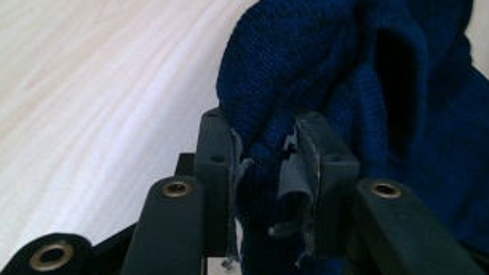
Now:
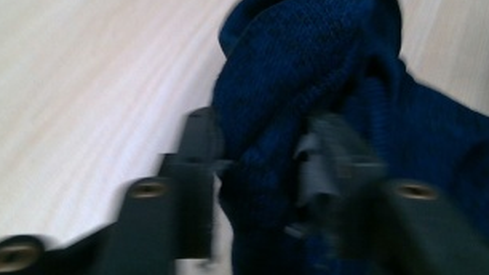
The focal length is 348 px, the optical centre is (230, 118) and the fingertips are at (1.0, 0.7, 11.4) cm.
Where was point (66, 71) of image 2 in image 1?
[67, 37]
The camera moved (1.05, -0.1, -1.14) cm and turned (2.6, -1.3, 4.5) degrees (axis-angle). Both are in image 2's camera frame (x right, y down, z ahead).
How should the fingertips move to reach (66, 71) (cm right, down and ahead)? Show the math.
In image 1: (67, 37)
Lens distortion: small
With the camera's turn undone = (67, 37) rotated by (-2.6, 1.3, -4.5) degrees = (73, 67)
Disparity in x = 73 - 66 = 7 px, too small to triangulate
Estimated depth ≈ 28.7 cm
Right of the camera = (x - centre x) · depth / focal length = (66 - 230) · 28.7 / 348 = -13.5 cm
Down from the camera = (y - centre y) · depth / focal length = (71 - 118) · 28.7 / 348 = -3.9 cm
From the fingertips = (right, down, depth) - fingertips = (-13.5, -3.9, 28.7) - (1.0, 0.7, 11.4) = (-14.5, -4.6, 17.3) cm
Would closing now pinch that exact spot? no
